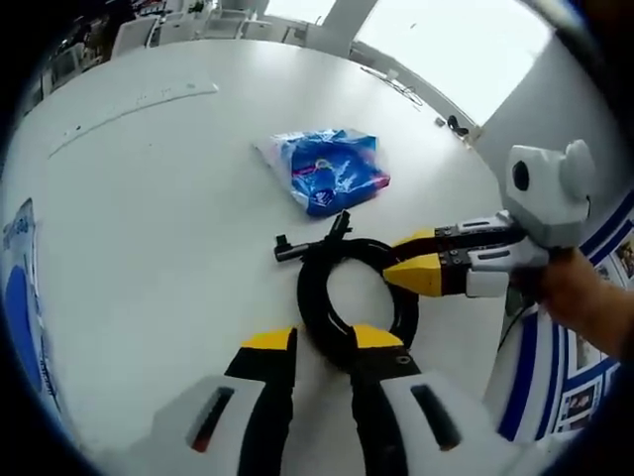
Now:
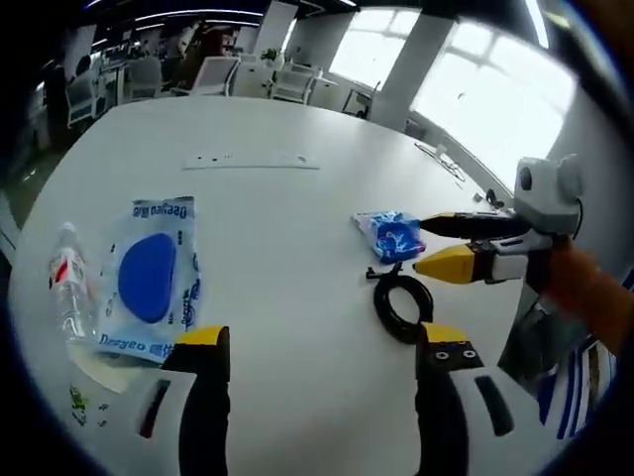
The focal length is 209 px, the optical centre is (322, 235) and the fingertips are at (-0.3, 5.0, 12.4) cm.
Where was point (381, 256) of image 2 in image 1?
[307, 205]
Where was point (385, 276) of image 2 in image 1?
[316, 248]
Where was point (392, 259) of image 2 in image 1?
[329, 208]
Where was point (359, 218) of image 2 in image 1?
[263, 144]
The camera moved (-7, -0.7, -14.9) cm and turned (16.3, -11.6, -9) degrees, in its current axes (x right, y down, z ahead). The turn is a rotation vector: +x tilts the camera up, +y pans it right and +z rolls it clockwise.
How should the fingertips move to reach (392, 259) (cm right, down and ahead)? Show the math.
In image 1: (329, 208)
Lens distortion: too large to triangulate
Depth by eye ≈ 32.2 cm
Right of the camera ≈ 11.3 cm
Down from the camera ≈ 3.8 cm
Offset = (right, down, depth) - fingertips = (11.3, 3.8, 32.2) - (-0.3, 5.0, 12.4) = (11.6, -1.2, 19.8) cm
Would the fingertips close on that exact spot? no
